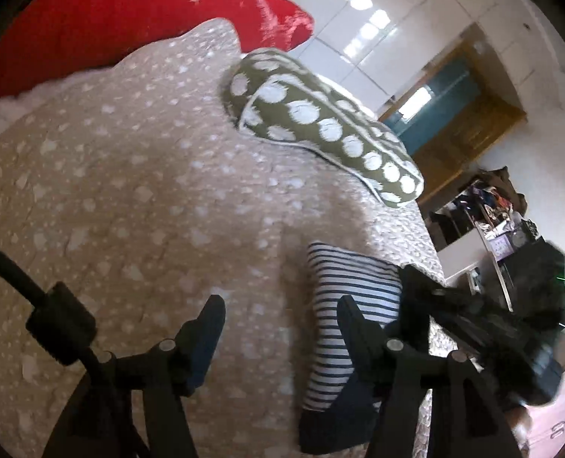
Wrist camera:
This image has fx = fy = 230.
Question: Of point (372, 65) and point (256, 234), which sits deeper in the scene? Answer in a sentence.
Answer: Between point (256, 234) and point (372, 65), the one that lies farther from the camera is point (372, 65).

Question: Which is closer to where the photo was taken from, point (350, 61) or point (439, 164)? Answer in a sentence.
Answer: Of point (350, 61) and point (439, 164), nearest the camera position is point (350, 61).

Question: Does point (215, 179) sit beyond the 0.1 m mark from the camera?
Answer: yes

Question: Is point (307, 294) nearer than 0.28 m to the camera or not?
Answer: yes

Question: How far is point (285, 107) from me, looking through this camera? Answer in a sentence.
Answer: Seen from the camera, point (285, 107) lies at a depth of 0.261 m.

